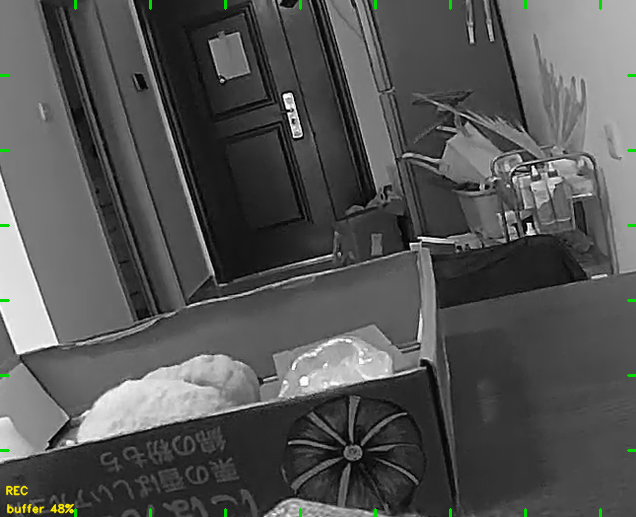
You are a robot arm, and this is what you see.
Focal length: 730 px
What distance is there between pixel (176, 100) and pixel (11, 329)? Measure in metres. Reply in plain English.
It's about 2.40 meters.
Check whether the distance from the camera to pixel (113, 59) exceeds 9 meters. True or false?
false
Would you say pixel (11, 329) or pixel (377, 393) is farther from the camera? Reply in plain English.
Pixel (11, 329) is further away.
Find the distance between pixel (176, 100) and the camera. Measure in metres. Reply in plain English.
Around 4.80 meters.
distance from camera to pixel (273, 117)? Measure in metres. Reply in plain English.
Pixel (273, 117) sits about 4.79 meters away.
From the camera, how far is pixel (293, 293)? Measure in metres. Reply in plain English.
0.51 meters, roughly.
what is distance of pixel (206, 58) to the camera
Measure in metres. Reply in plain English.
Pixel (206, 58) sits about 4.74 meters away.
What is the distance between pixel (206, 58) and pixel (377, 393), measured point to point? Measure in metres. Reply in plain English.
About 4.74 meters apart.
